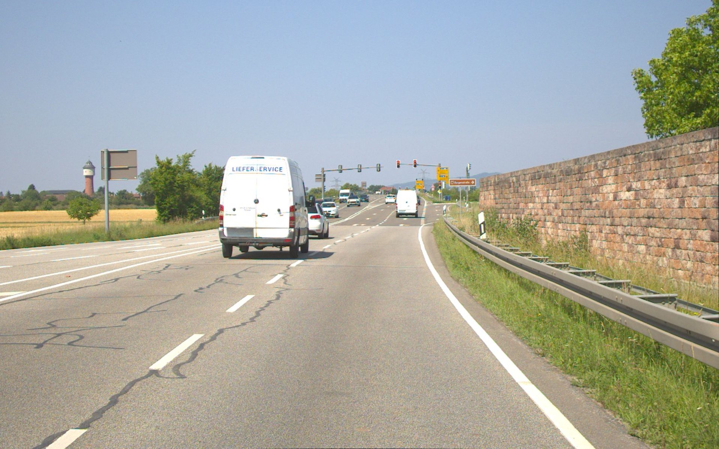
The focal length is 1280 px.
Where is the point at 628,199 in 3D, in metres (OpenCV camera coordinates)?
(4.93, -0.37, 23.32)

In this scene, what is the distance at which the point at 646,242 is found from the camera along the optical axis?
21999 millimetres

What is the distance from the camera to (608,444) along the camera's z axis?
808cm

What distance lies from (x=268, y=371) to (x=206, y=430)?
3.07 m

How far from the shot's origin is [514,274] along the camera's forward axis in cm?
2152

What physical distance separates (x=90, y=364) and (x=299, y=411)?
10.4 ft

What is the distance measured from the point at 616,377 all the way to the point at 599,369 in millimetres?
371

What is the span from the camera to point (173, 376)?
36.3 feet

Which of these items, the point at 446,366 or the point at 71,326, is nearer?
the point at 446,366

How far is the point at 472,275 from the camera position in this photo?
25.7 m

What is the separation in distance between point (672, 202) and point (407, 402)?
36.3 feet

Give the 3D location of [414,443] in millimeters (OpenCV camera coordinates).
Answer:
(369, 1419, 8201)

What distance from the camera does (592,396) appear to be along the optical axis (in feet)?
33.9

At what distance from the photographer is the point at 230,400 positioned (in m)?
9.92

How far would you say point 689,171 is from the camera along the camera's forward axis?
18991mm

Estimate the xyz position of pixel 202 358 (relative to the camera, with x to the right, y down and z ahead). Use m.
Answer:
(-1.50, 1.34, 12.49)

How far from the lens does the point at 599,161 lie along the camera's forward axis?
2613cm

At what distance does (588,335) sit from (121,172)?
67.2m

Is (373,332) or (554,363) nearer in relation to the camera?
(554,363)

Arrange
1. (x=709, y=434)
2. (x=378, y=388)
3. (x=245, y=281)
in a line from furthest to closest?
(x=245, y=281) > (x=378, y=388) > (x=709, y=434)

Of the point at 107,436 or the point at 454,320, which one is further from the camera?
the point at 454,320

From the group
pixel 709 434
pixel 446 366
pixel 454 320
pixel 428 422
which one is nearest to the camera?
pixel 709 434

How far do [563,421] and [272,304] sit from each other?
1004cm
